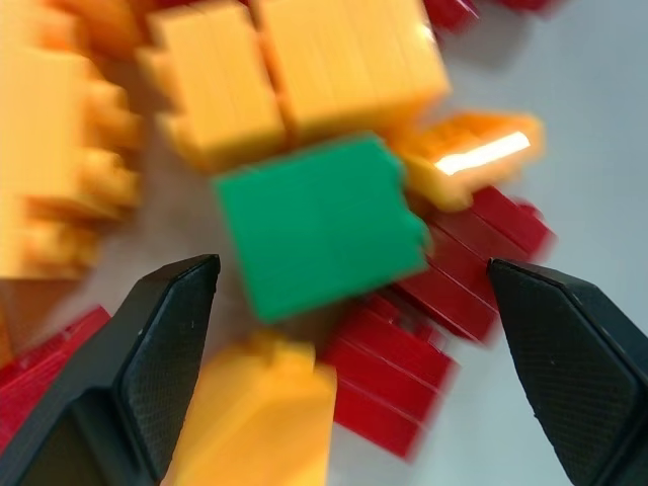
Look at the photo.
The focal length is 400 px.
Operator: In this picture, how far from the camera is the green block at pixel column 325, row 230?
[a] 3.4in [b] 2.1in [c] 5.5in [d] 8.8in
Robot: a
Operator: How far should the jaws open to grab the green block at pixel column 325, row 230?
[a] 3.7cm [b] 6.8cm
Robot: a
